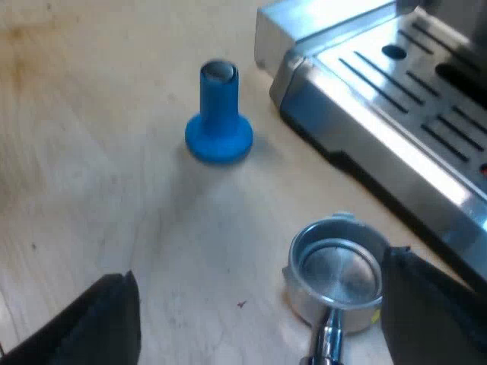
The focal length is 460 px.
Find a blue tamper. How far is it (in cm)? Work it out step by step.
Location: (218, 133)
Opposite edges: (218, 60), (218, 163)
Apparent span = 163 - 60 = 103 px
Real span ≈ 7.1 cm
Depth = focal length · real span / apparent span = 460 · 7.1 / 103 = 31.7 cm
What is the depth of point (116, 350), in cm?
10.0
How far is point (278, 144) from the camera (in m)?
0.36
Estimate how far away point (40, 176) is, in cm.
32.6
